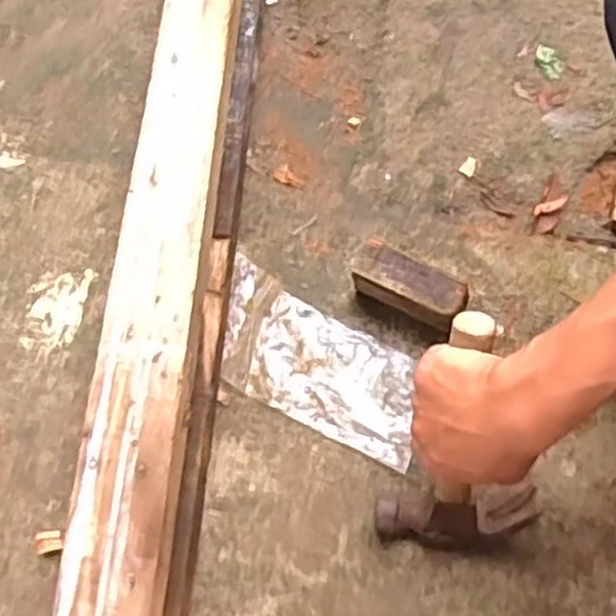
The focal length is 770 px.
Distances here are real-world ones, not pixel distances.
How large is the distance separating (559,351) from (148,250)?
0.310m

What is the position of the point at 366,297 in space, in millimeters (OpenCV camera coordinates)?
(54, -10, 703)

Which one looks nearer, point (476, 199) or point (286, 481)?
point (286, 481)

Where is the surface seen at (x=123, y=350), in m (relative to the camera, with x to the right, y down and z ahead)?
(-0.127, 0.028, 0.554)

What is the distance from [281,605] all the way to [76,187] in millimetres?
428

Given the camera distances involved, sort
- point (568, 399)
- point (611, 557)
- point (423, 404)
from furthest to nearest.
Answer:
point (611, 557) > point (423, 404) > point (568, 399)

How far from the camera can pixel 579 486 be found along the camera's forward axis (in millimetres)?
642

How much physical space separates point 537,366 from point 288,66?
482mm

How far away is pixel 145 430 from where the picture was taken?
1.755 ft

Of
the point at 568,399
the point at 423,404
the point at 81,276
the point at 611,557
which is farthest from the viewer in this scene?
the point at 81,276

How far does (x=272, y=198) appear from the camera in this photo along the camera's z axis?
743 mm

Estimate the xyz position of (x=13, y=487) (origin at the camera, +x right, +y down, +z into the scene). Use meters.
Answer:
(-0.243, 0.147, 0.683)

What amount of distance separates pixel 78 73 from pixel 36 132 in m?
0.078

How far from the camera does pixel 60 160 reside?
30.64 inches

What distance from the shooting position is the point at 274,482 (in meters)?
0.668

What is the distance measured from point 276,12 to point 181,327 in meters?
0.416

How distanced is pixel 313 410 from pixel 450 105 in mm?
335

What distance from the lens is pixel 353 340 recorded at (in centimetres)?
69.6

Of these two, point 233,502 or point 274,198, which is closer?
point 233,502

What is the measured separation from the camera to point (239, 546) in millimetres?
652

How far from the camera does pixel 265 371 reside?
0.692 m

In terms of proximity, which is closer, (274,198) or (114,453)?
(114,453)

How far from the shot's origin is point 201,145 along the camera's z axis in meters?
0.599
